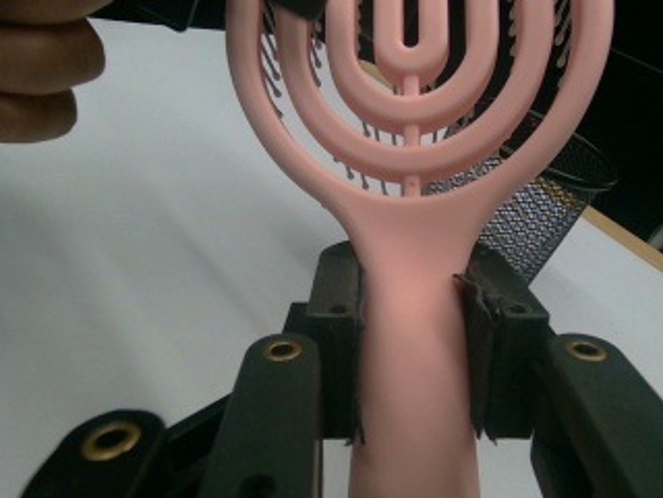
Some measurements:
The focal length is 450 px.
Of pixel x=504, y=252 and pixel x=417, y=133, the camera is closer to pixel x=417, y=133.
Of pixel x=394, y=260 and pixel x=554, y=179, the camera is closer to pixel x=394, y=260.
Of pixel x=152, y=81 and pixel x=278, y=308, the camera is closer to pixel x=278, y=308.
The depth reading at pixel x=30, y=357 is 172 millimeters.
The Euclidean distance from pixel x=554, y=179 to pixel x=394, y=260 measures 140 millimeters.
